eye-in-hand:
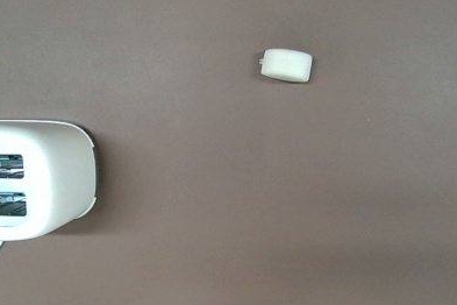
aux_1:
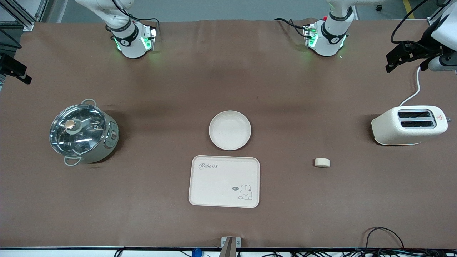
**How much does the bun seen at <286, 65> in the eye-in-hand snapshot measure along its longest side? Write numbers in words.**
sixty-eight millimetres

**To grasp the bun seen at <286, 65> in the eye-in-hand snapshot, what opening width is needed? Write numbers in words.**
thirty-nine millimetres

